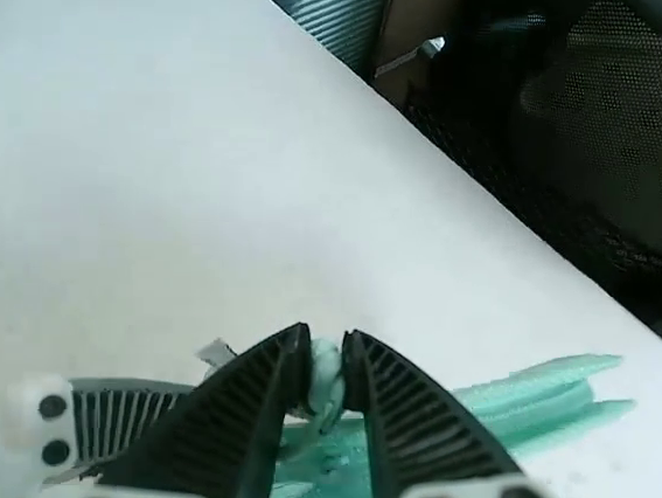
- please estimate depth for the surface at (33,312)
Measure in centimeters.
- 31.2 cm
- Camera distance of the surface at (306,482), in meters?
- 0.140 m
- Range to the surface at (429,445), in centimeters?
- 9.3 cm
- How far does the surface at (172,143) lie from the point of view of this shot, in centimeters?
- 38.7 cm
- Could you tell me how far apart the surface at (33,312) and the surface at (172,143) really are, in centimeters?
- 14.7 cm
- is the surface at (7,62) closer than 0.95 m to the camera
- yep
